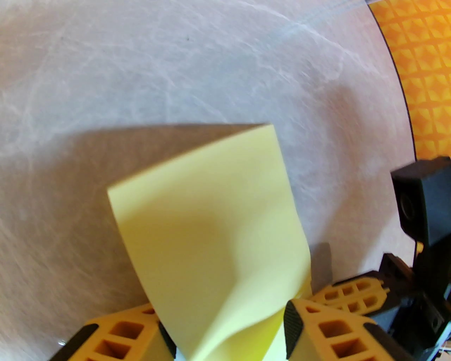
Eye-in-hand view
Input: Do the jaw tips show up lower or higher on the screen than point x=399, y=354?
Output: Higher.
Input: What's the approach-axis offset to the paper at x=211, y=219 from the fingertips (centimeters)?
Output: About 3 centimeters.
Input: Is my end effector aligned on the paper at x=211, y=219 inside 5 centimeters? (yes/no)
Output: Yes.
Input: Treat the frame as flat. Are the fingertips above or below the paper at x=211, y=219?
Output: Below.
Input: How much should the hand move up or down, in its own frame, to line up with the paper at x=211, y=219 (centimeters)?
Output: Up 2 centimeters.
